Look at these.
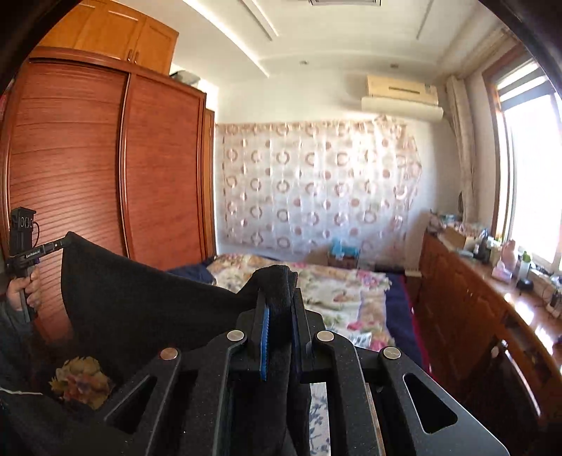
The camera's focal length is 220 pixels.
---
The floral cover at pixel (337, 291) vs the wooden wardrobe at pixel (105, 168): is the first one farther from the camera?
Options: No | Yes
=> Yes
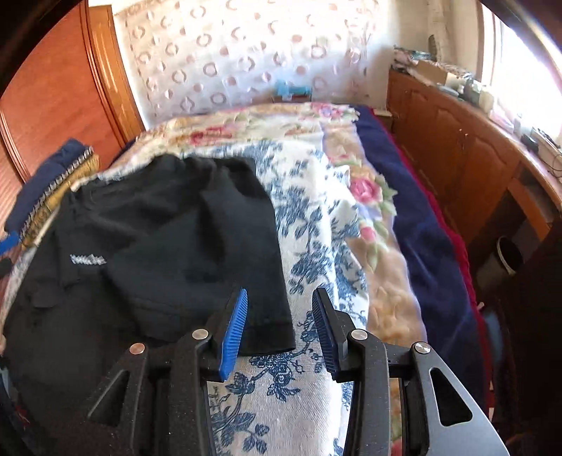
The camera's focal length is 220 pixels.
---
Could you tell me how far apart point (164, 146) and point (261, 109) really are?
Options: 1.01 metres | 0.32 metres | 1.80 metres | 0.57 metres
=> 0.57 metres
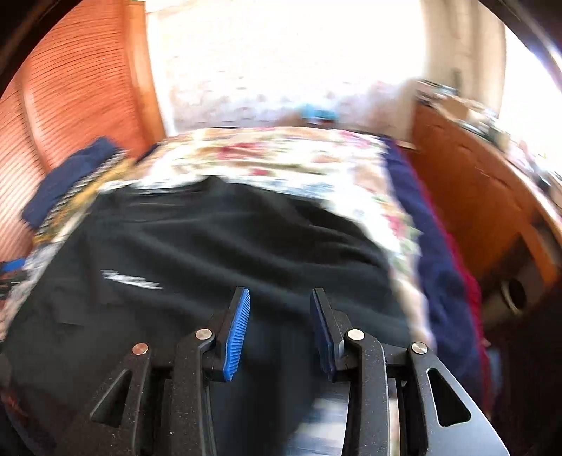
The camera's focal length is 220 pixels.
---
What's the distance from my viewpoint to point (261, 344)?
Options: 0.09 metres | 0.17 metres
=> 0.17 metres
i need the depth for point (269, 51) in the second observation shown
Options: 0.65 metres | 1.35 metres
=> 1.35 metres
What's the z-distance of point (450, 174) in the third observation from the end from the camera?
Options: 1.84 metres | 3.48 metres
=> 1.84 metres
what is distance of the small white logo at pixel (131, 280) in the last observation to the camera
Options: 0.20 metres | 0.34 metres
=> 0.20 metres
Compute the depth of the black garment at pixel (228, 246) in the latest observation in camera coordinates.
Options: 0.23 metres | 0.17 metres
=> 0.23 metres
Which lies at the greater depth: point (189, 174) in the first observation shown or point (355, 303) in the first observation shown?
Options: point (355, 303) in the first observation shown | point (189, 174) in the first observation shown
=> point (189, 174) in the first observation shown
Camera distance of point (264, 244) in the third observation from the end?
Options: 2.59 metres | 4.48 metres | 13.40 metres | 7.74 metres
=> 2.59 metres
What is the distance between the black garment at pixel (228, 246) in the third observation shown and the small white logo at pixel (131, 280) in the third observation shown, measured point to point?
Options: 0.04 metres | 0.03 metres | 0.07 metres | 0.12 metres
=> 0.12 metres
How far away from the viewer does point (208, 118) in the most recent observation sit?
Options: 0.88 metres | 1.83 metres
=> 1.83 metres
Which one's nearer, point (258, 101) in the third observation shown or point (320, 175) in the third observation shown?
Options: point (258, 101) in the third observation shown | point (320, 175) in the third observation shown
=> point (320, 175) in the third observation shown
